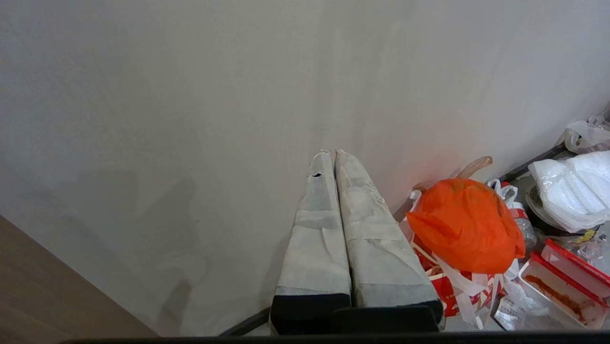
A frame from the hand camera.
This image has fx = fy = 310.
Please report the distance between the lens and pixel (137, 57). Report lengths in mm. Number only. 253
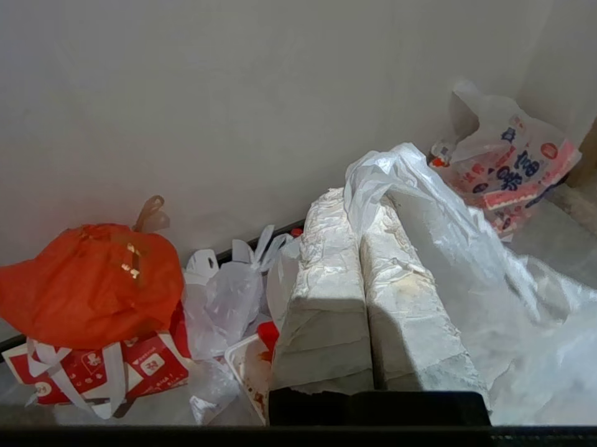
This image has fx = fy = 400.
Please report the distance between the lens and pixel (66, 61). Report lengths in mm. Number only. 526
